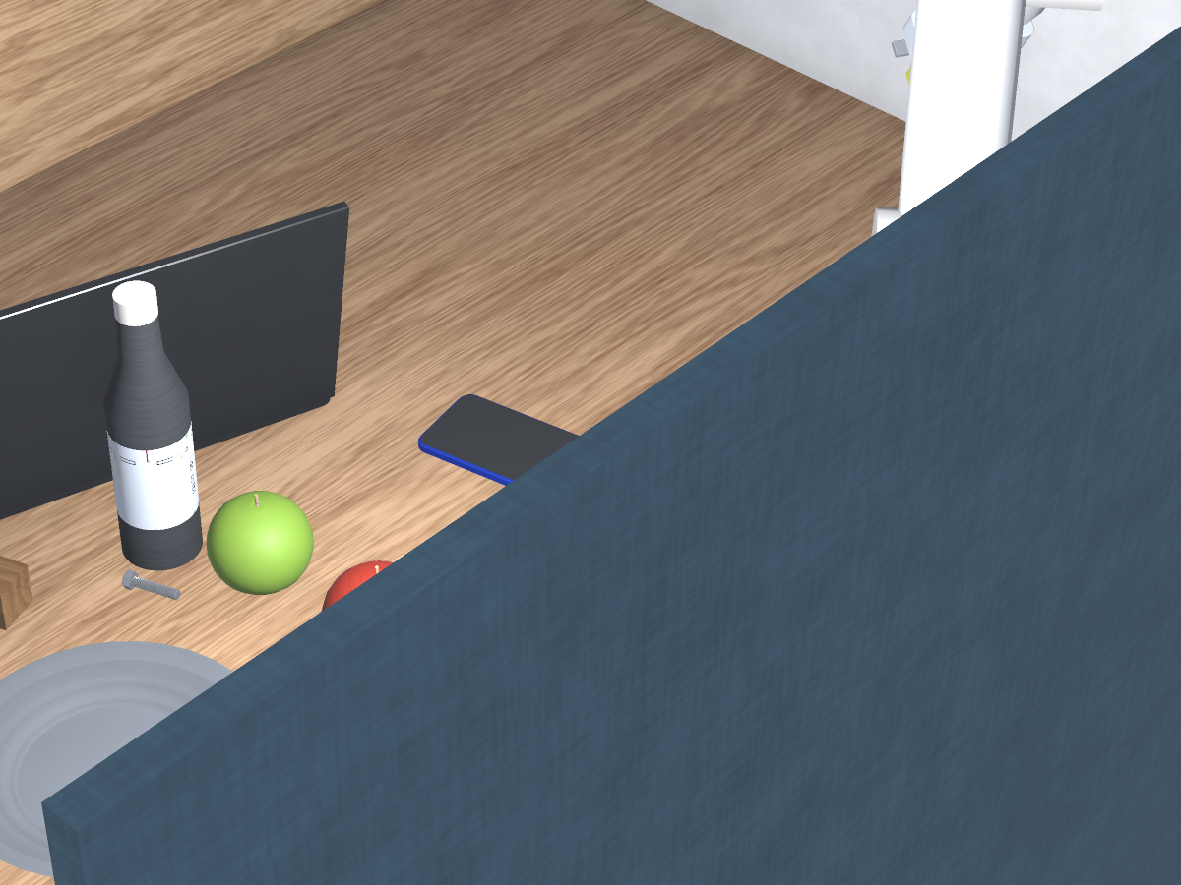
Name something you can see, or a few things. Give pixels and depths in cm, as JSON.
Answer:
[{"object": "laptop", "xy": [216, 335], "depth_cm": 193.2}]

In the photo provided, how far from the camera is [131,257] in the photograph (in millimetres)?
2221

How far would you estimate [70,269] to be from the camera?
2.205 m

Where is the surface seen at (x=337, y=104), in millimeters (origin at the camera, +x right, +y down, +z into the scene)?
(-235, -314, 2415)

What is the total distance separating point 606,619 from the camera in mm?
1155

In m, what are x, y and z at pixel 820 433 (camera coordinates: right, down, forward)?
(0.109, -0.004, 1.231)

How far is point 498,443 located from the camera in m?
2.024

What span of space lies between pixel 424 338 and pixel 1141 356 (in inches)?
31.06

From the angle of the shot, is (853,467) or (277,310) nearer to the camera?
(853,467)

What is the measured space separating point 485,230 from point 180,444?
0.491m

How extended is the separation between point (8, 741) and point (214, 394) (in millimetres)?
341

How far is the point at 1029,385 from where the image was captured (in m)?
1.394

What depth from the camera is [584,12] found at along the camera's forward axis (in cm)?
255.6

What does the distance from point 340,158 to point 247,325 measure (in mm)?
437

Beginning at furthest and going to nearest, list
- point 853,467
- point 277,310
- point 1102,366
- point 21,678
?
point 277,310, point 21,678, point 1102,366, point 853,467

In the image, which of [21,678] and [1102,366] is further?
[21,678]

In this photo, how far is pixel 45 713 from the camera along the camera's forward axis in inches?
70.46

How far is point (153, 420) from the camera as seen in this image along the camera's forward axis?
1828mm
